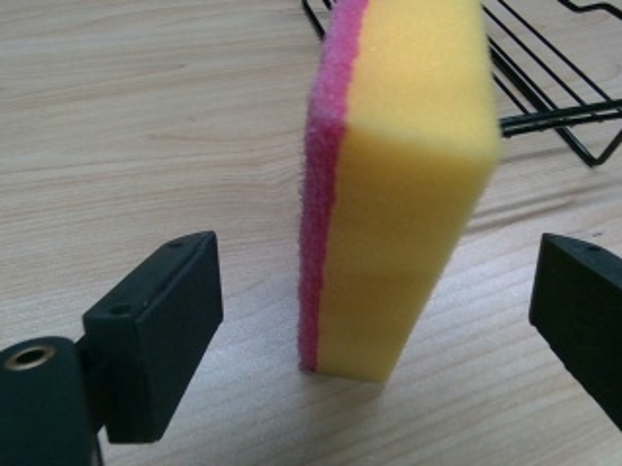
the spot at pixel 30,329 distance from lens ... 154mm
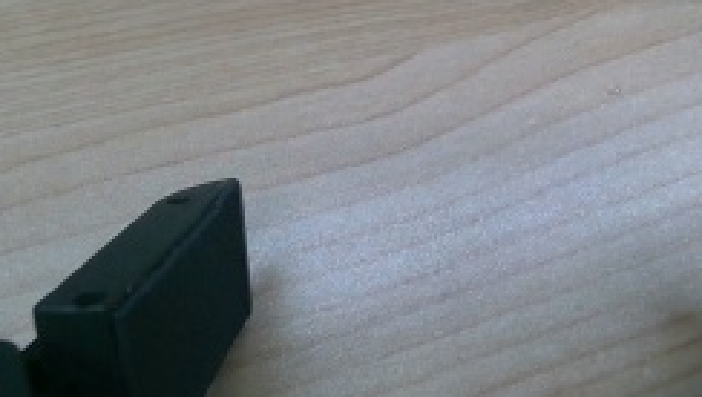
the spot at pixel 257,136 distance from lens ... 122mm
